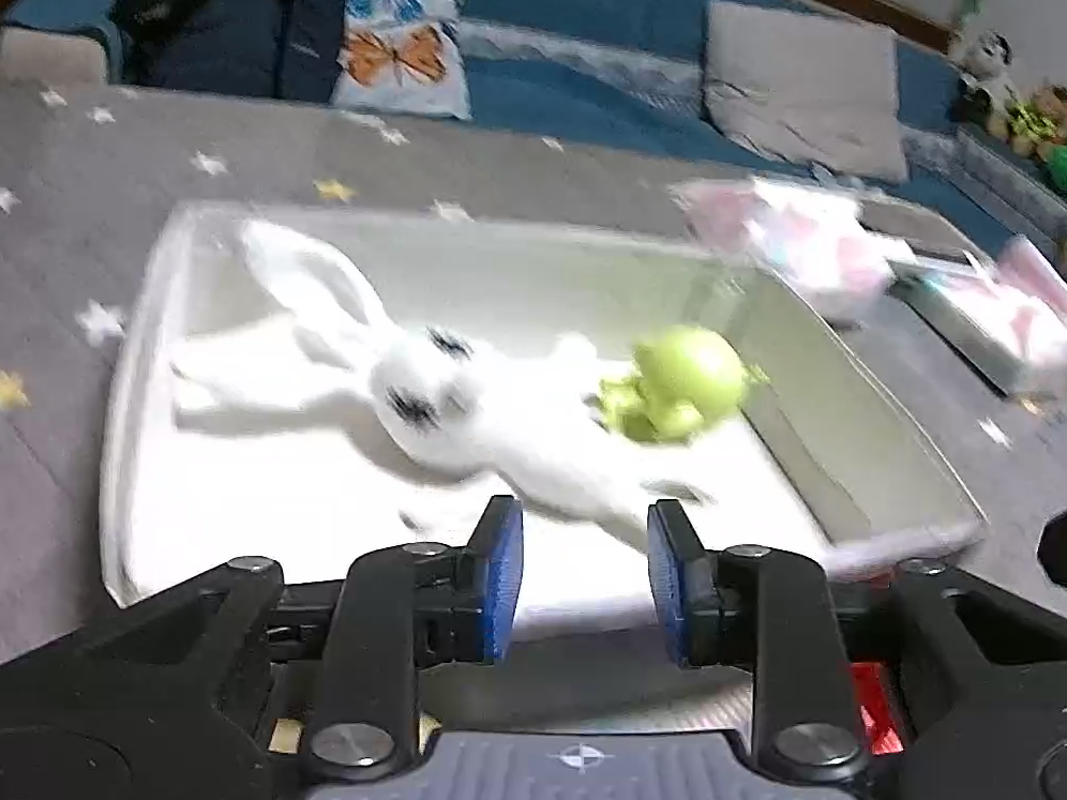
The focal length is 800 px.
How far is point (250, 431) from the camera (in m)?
0.29
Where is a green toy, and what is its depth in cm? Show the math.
Location: (689, 380)
Edges: (633, 354), (713, 425)
Span in pixels = sqrt((713 - 633)**2 + (425 - 354)**2) = 107 px
Actual span ~ 4.9 cm
Distance from the camera = focal length * actual span / span in pixels = 800 * 4.9 / 107 = 36.6 cm
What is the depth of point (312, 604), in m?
0.09
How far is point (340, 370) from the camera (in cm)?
29.9
